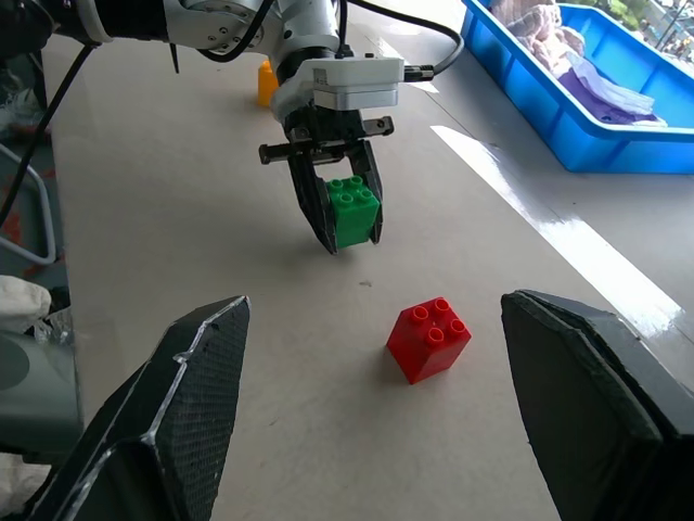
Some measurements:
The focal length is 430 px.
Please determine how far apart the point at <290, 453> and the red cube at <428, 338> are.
9.2 cm
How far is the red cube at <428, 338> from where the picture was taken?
21.9 cm
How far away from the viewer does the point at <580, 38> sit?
58.3 cm
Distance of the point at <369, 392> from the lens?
24.8 cm
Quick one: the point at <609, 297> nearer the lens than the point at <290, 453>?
no
